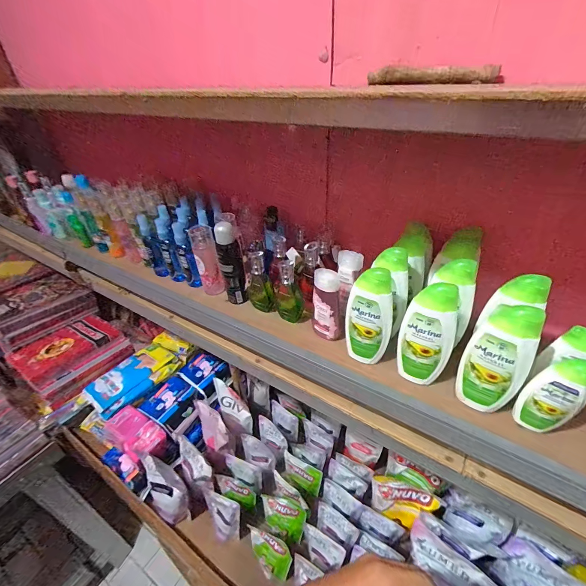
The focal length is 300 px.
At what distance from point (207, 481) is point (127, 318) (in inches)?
28.90

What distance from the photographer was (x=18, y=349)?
0.89m

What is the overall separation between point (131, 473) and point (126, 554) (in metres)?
0.85

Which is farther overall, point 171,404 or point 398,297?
point 171,404

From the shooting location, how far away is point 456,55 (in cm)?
40.7

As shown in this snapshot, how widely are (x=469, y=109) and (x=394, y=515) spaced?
779 millimetres

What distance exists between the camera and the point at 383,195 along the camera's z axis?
599 millimetres

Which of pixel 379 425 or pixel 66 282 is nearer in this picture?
pixel 379 425

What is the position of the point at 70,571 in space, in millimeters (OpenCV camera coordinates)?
(-812, 1014, 1095)

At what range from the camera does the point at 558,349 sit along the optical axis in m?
0.38

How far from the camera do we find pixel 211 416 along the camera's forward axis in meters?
0.71

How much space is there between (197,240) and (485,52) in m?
0.52

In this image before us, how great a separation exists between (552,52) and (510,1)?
0.08 meters

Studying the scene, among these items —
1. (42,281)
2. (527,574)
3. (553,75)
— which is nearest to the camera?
(553,75)

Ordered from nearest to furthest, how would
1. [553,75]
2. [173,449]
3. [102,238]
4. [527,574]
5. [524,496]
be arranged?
1. [524,496]
2. [553,75]
3. [527,574]
4. [173,449]
5. [102,238]

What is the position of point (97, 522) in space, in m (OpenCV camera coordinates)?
(-0.744, 0.872, 1.143)

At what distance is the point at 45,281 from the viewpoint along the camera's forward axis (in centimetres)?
101.7

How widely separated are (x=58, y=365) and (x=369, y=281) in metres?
0.90

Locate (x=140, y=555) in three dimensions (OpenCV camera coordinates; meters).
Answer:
(-0.604, 1.043, 1.193)

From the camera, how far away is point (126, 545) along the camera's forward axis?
1183 millimetres

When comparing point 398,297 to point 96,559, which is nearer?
point 398,297

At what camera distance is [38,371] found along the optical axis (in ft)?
2.66

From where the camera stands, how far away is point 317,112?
1.755 ft
